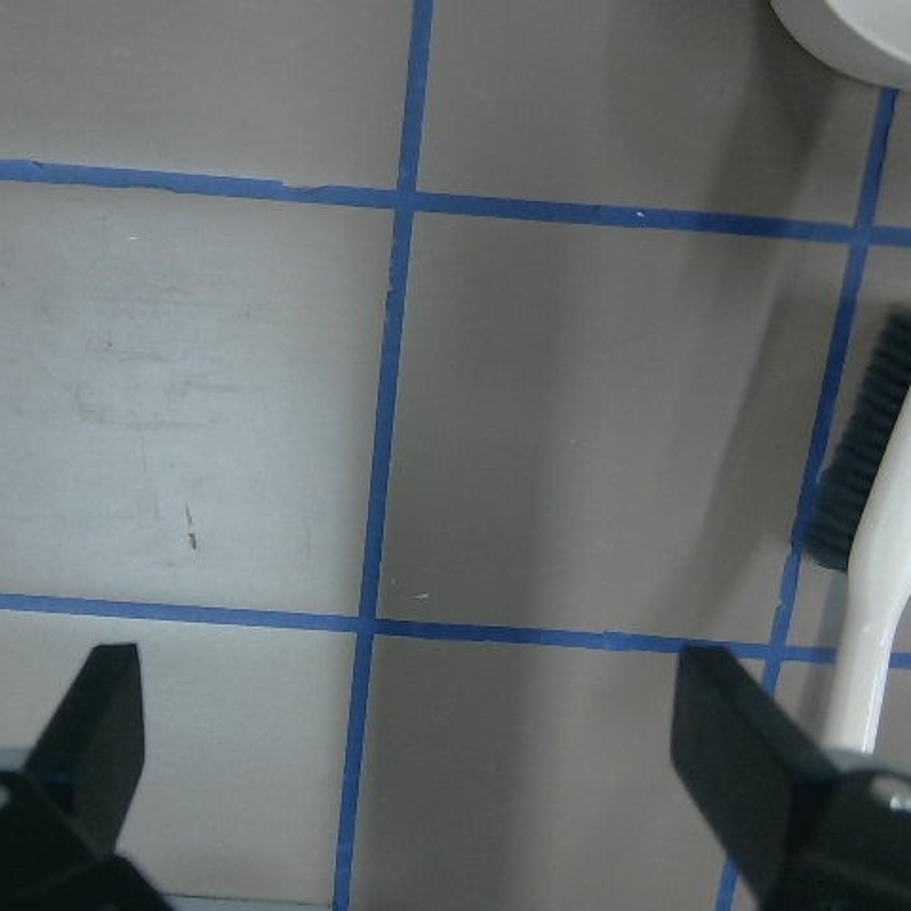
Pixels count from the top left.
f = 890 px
my fingertips and the brush at (870, 530): how far apart? Measure in cm. Format: JSON -> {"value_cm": 37.4}
